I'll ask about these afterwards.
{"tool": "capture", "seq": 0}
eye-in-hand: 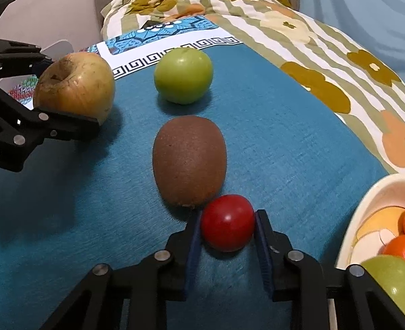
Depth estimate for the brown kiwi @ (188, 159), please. 11.6 cm
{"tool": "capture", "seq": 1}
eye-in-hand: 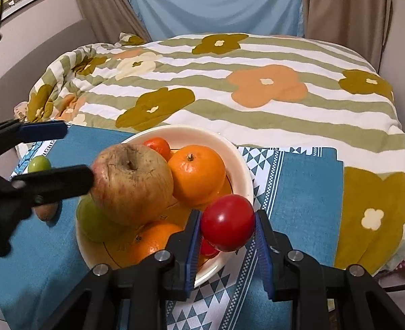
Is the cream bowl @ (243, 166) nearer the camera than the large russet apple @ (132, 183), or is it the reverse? The large russet apple
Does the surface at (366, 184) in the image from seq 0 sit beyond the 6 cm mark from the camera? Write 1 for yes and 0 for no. 1
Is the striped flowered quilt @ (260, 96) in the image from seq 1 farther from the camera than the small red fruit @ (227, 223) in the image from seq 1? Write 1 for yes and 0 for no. 1
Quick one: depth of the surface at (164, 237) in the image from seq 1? 14.9 cm
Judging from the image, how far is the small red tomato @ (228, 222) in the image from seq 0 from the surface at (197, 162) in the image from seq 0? 3.7 cm
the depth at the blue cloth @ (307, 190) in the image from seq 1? 19.3 cm
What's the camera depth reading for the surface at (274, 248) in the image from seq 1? 7.7 cm
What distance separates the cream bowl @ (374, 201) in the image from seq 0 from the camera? 10.7 cm
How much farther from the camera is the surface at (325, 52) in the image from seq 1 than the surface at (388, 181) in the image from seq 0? 60.9 cm
